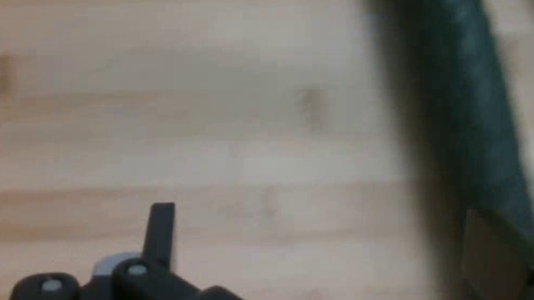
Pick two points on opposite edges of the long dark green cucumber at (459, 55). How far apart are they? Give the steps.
Physical size ≈ 3.8 cm
Endpoints: (413, 70), (495, 45)
Apparent size = √((495 − 413)² + (70 − 45)²) = 86 px
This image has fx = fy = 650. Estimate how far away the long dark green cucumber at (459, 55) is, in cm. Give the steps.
Depth = focal length × physical size / apparent size = 650 × 3.8 / 86 = 28.7 cm
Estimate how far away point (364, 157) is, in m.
0.306
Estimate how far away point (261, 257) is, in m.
0.298
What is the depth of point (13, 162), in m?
0.313
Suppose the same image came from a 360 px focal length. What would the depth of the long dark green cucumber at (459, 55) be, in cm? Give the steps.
Depth = focal length × physical size / apparent size = 360 × 3.8 / 86 = 15.9 cm
